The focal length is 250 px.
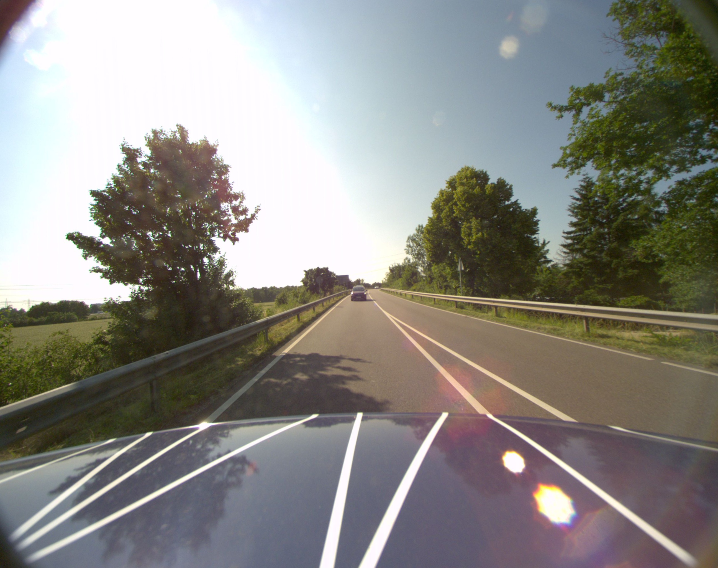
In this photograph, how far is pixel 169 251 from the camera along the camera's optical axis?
782cm

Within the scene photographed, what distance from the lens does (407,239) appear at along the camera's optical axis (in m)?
35.2

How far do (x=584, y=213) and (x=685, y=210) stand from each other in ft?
96.7

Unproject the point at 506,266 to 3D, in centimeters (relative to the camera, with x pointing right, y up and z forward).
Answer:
(894, 122, 1541)

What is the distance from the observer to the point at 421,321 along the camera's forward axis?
37.4ft

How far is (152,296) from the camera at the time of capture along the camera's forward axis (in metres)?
7.52

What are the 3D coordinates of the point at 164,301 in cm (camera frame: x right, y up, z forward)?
(-574, -42, 738)

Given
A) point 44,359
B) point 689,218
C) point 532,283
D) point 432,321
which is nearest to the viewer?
point 44,359

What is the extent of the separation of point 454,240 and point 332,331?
39.9 feet

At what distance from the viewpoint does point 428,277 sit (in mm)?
30262

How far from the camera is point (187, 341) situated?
25.5 feet

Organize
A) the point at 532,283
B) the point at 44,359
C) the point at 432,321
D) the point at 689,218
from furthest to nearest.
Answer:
the point at 532,283 → the point at 432,321 → the point at 689,218 → the point at 44,359

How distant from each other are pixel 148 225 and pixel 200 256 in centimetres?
156

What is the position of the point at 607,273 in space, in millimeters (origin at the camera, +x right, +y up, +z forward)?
(28195, 1518, 28721)

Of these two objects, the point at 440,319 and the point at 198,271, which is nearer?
the point at 198,271

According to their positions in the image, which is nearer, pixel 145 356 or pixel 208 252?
pixel 145 356

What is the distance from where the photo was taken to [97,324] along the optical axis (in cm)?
5192

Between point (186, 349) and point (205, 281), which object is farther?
point (205, 281)

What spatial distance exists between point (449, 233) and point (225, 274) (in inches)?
604

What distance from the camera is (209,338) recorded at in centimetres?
842

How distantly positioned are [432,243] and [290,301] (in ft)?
52.3

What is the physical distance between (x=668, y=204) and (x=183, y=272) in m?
15.7

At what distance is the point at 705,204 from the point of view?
6794mm
